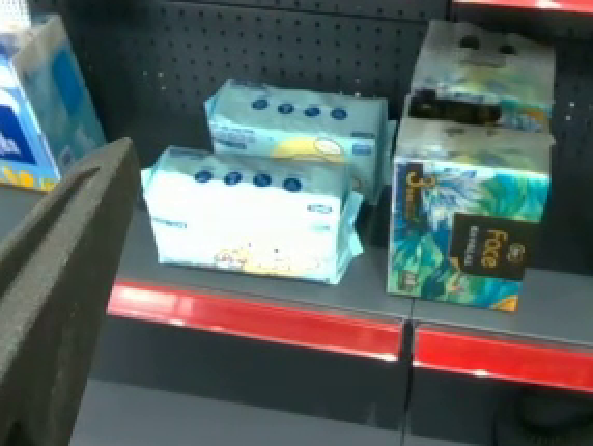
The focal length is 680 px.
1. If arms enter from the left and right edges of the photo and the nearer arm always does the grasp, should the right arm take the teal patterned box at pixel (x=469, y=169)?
yes
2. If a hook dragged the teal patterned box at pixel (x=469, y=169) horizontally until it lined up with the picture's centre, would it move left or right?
left
